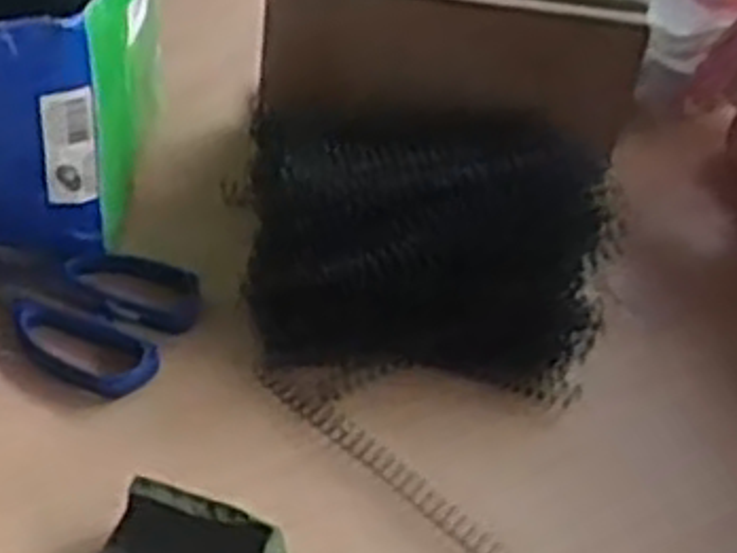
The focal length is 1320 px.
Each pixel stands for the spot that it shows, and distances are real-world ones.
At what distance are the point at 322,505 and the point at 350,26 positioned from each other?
276mm

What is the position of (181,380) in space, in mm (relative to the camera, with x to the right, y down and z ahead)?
(-89, 49, 624)

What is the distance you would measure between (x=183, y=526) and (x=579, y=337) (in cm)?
22.5

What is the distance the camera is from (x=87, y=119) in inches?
23.90

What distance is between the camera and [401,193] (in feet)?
2.07

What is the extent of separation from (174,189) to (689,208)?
298mm

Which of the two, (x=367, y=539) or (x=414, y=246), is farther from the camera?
(x=414, y=246)

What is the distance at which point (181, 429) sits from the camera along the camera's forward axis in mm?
603

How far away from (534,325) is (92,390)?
0.708 ft

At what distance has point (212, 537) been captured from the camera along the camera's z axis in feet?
1.71

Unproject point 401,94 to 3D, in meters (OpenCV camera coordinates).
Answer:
(0.018, -0.102, 0.753)

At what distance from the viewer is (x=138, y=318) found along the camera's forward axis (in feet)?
2.10

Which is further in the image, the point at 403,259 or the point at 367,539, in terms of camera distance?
the point at 403,259

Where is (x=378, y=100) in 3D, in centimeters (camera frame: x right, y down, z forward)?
(0.5, -9.8, 74.9)

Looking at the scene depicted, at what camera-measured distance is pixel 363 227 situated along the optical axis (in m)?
0.64

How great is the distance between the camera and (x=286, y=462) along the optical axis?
23.14 inches

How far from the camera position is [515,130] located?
0.63 meters

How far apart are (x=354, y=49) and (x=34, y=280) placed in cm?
21.8

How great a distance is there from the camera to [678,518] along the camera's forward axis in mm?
608

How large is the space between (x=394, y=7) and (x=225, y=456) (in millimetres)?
270
